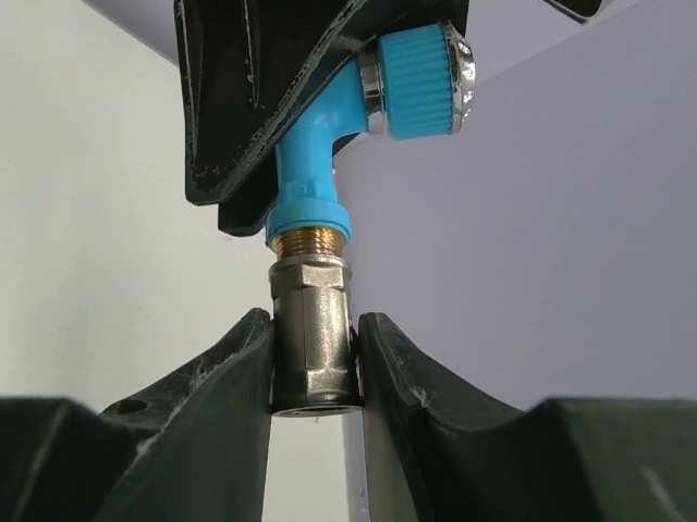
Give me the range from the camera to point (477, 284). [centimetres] 77.8 cm
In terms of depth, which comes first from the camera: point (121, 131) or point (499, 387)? Point (121, 131)
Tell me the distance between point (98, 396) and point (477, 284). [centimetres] 56.9 cm
